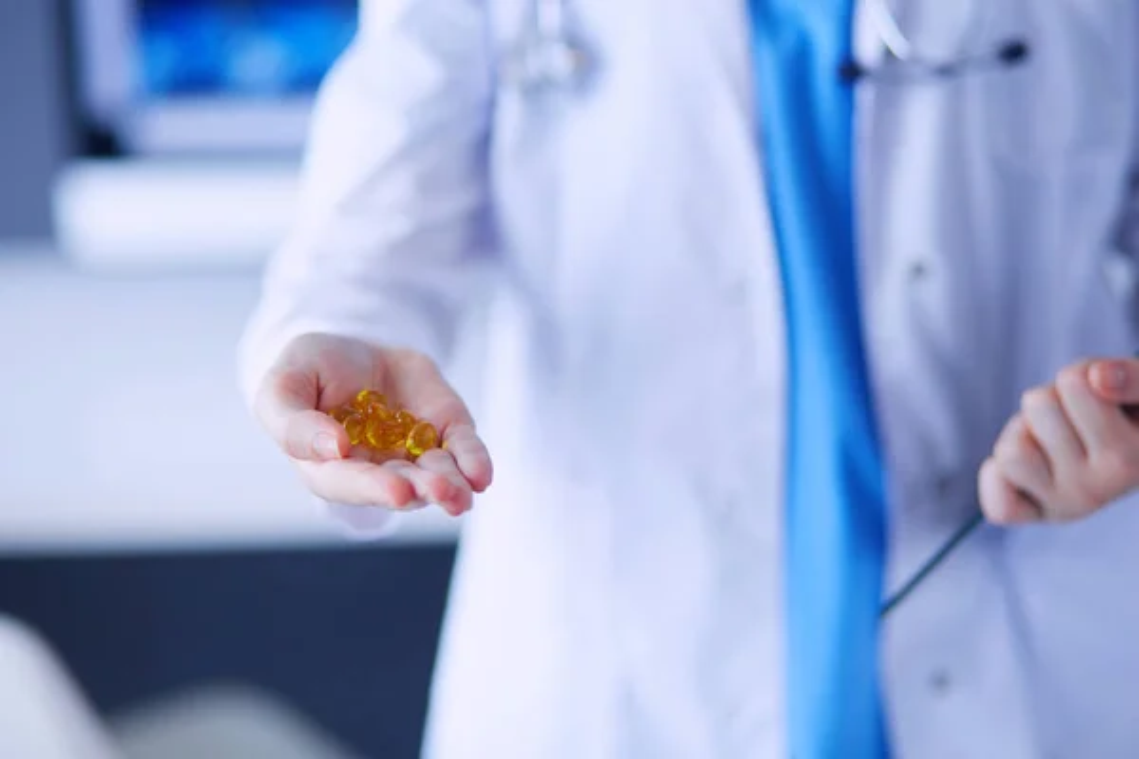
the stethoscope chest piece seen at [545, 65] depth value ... 1.090 meters.
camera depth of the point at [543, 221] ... 1.116 meters.
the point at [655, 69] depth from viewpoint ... 1.086 meters.
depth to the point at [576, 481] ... 1.124 meters.
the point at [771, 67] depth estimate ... 1.050 meters.
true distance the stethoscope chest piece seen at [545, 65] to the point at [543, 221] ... 0.085 meters.
